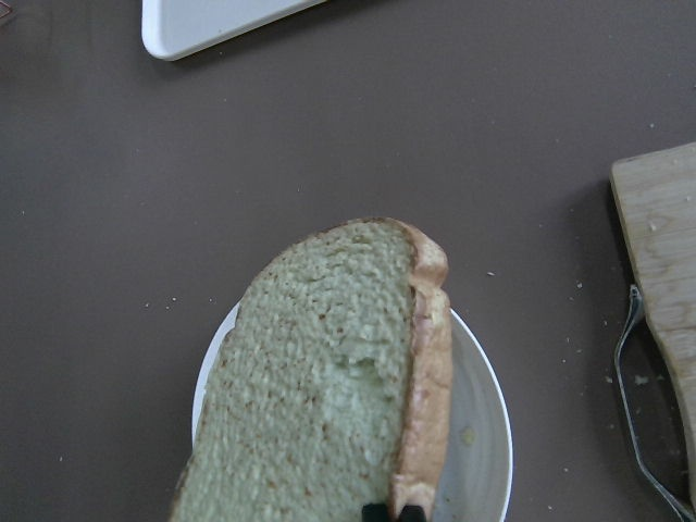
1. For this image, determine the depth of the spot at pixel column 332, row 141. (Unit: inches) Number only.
13.4
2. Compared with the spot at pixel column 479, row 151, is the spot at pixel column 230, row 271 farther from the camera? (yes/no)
yes
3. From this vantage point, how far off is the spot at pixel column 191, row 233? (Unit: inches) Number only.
15.1
